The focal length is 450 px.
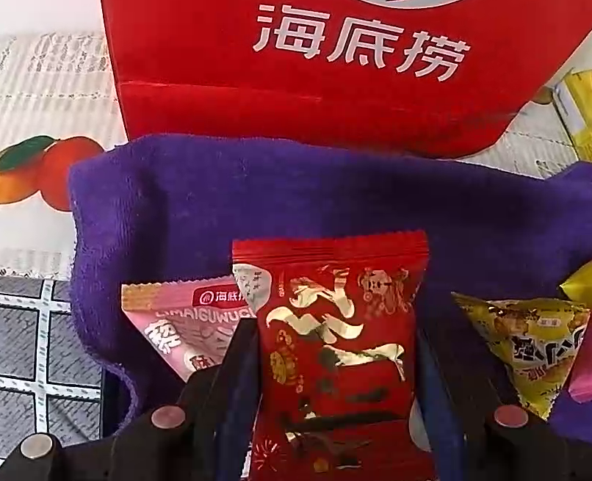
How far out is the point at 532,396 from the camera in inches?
7.64

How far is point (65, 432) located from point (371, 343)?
0.149 m

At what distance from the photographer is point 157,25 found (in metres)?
0.169

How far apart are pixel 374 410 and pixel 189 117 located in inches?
6.75

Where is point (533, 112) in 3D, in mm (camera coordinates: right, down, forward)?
(195, -105, 325)

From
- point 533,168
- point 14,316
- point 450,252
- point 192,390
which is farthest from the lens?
point 533,168

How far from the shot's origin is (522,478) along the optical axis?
59 mm

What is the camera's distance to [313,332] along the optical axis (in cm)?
11.3

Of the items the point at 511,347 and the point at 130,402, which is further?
the point at 511,347

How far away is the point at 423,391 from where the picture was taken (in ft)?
0.346

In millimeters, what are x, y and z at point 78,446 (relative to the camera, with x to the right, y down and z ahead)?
(-45, 42, 78)

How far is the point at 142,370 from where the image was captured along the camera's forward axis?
0.154 meters

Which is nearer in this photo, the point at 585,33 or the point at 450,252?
the point at 585,33

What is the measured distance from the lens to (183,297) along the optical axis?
16.1 cm

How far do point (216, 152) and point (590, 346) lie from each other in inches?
8.90

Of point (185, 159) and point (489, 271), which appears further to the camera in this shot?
point (489, 271)

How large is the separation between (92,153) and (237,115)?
0.090 metres

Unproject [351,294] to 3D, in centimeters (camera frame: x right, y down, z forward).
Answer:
(1.4, 1.4, 11.5)

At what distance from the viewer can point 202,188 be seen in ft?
0.689

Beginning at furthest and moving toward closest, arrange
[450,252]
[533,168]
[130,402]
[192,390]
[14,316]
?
[533,168], [450,252], [14,316], [130,402], [192,390]

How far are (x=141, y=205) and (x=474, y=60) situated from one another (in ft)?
0.546

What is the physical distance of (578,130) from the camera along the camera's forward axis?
1.004 feet

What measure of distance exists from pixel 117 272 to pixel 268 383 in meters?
0.093
